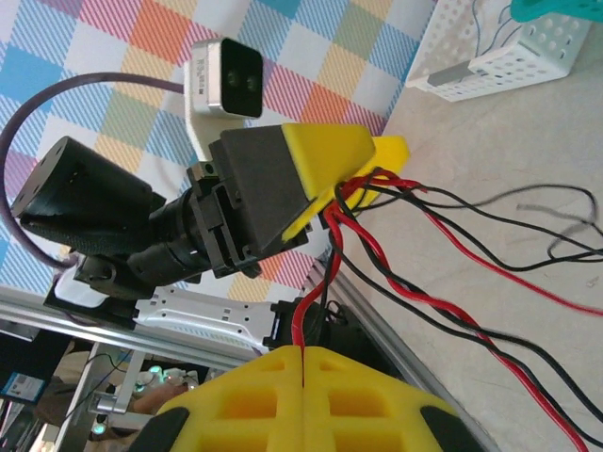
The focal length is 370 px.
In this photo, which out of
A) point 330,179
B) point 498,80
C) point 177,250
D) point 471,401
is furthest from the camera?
point 498,80

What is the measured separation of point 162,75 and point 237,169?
633 millimetres

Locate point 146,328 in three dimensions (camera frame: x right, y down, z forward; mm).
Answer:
(-311, 208, 760)

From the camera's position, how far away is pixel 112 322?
0.48m

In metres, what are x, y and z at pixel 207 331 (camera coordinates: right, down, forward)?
(-0.123, 0.144, 0.507)

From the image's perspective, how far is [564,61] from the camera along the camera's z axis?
1.240 feet

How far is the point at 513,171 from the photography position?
1.348 feet

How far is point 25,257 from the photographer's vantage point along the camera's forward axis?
2.375 feet

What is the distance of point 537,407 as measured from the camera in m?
0.30

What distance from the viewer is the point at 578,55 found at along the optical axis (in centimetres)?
38.4

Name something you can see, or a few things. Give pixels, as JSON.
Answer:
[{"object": "red cable", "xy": [316, 292]}]

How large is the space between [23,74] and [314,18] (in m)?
0.55

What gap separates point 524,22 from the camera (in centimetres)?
32.8

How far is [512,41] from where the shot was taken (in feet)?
1.17

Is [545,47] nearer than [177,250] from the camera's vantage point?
No

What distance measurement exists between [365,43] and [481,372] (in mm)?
667

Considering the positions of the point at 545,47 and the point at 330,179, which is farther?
the point at 545,47

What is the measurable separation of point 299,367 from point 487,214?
1.351ft
